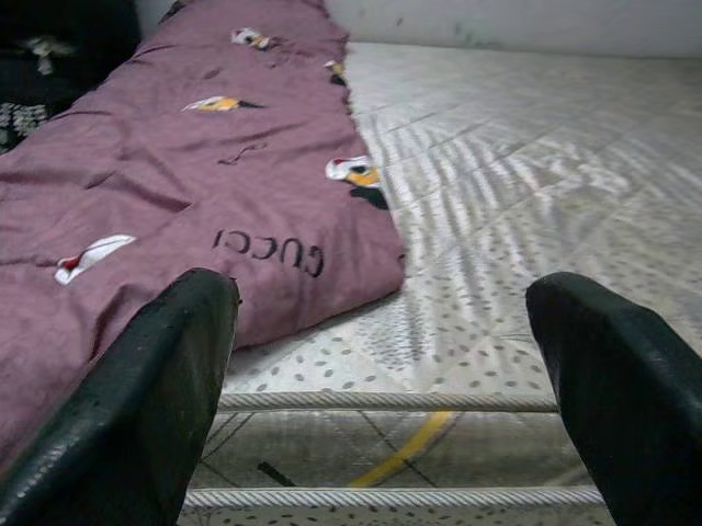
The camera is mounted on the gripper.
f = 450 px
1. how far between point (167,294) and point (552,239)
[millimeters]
519 mm
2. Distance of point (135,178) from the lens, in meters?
0.520 m
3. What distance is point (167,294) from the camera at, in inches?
3.2 in
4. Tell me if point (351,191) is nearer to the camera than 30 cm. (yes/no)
no
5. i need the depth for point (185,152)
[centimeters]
60.5 cm
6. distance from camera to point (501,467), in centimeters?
33.3 cm
